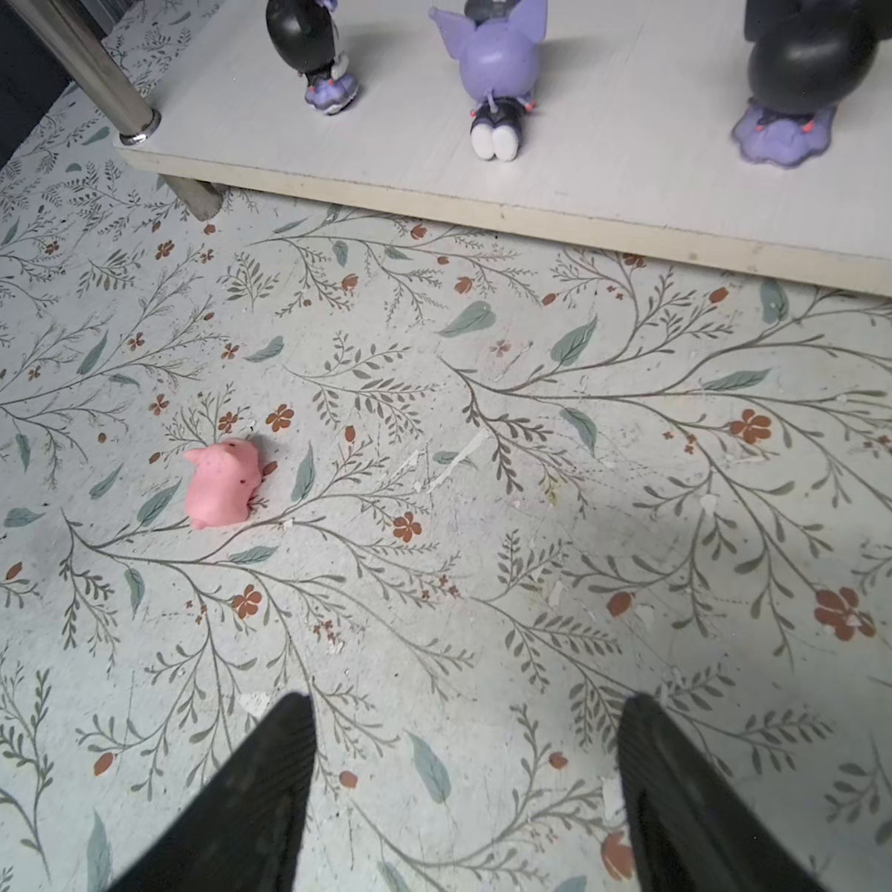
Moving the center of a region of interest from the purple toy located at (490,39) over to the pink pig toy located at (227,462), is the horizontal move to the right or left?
left
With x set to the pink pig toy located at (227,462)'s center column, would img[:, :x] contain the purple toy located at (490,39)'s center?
no
